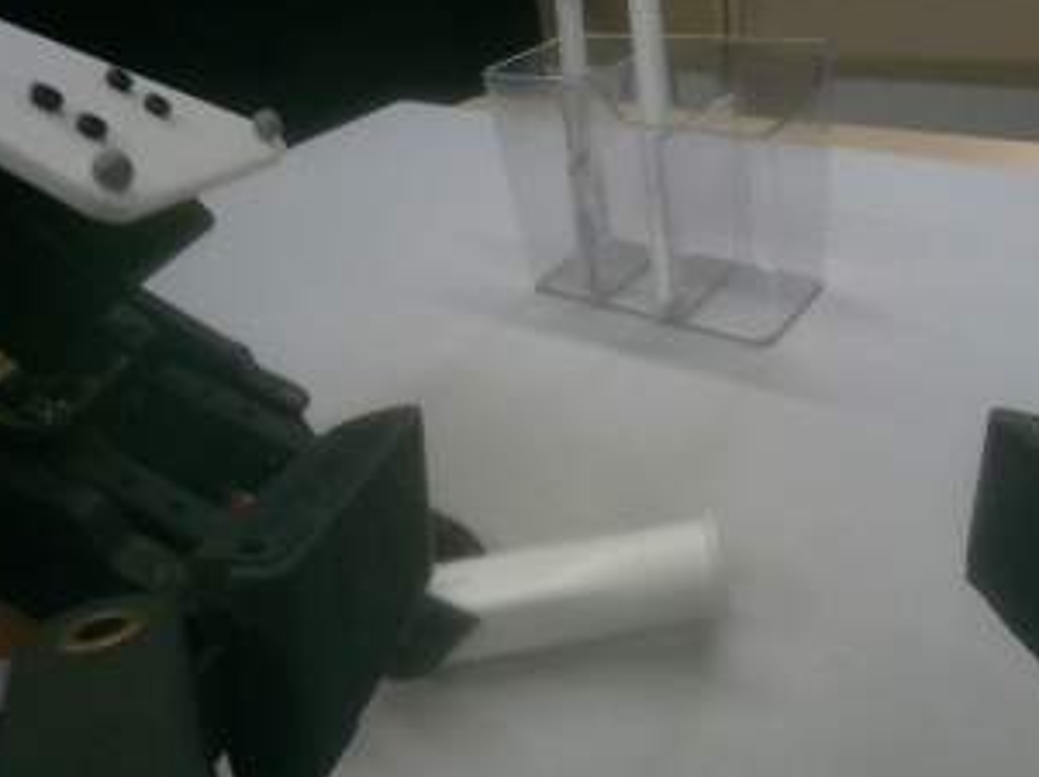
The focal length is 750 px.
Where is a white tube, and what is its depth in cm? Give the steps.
Location: (578, 592)
Opposite edges: (464, 611), (719, 568)
Size in pixels = √((719 − 464)² + (611 − 568)²) = 259 px
True size ≈ 6.3 cm
Distance = focal length × true size / size in pixels = 750 × 6.3 / 259 = 18.2 cm
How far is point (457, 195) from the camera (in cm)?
47.6
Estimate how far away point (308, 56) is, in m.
1.162
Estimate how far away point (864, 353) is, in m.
0.290
